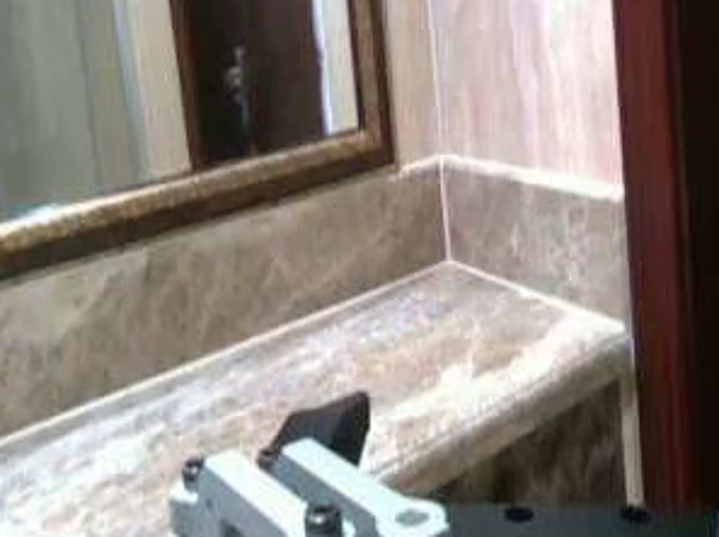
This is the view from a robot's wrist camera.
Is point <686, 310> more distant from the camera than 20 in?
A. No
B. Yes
B
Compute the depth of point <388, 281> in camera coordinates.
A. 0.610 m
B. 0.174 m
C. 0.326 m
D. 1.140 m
D
